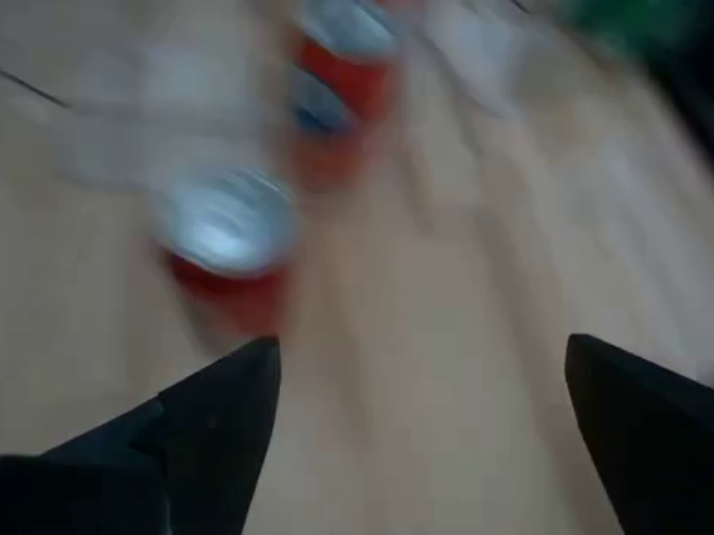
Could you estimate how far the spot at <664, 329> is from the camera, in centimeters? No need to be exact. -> 36
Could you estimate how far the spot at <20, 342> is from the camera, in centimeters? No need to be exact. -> 29
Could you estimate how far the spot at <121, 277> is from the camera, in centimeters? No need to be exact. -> 32
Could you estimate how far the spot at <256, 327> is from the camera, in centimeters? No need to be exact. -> 26
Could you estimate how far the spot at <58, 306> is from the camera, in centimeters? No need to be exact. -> 30
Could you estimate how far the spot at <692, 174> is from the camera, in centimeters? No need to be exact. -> 45
